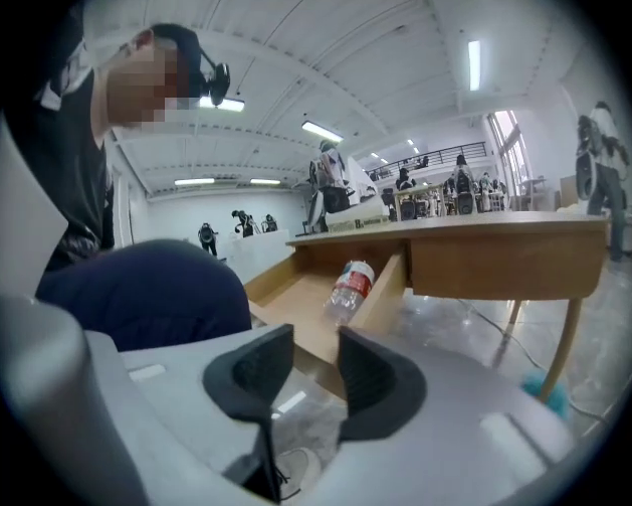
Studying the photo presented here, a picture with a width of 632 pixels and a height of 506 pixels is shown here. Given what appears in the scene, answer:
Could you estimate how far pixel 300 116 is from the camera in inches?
100.01

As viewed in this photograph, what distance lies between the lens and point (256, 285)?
15.55 inches

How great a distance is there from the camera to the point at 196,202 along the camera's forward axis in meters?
4.199

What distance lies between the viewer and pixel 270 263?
2623 millimetres

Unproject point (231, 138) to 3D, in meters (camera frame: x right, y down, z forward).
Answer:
(-1.805, -2.438, 2.514)

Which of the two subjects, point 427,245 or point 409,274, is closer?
point 427,245

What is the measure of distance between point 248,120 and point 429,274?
376.9cm

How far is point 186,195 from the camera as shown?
392.6 cm

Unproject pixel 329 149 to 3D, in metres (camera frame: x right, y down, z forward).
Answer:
(0.156, -1.243, 1.601)

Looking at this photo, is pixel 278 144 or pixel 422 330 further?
pixel 278 144

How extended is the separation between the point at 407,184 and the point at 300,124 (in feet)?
8.961

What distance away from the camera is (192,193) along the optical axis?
401.6 centimetres

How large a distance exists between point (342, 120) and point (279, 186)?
11.913 feet

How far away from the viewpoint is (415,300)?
76.1 centimetres

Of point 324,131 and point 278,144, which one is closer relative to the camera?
point 324,131

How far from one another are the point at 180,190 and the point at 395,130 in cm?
668.1

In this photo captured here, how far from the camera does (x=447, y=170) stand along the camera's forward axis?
19.885 ft
